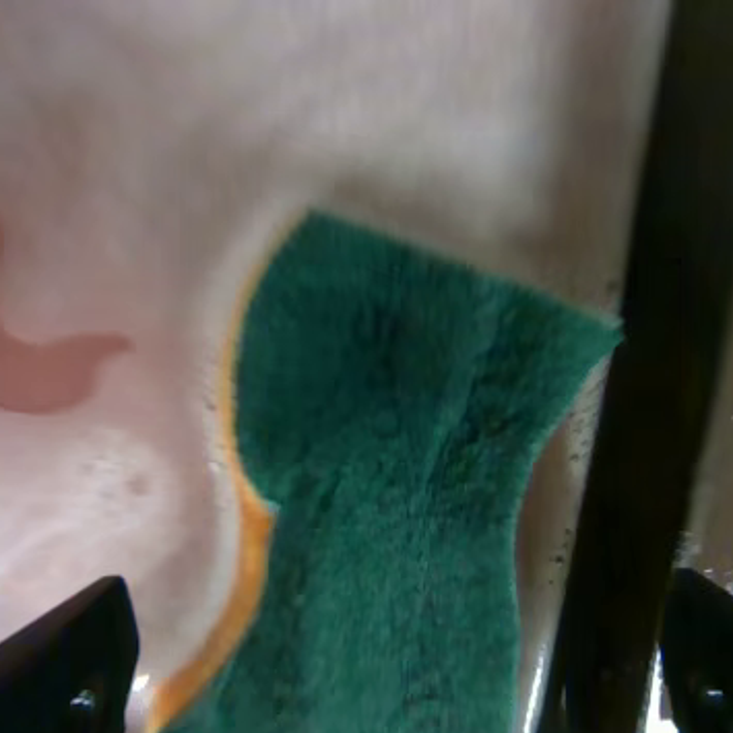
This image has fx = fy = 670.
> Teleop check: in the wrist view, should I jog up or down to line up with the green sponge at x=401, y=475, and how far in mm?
Up: 3 mm.
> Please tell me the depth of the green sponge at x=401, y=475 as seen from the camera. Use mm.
119 mm.
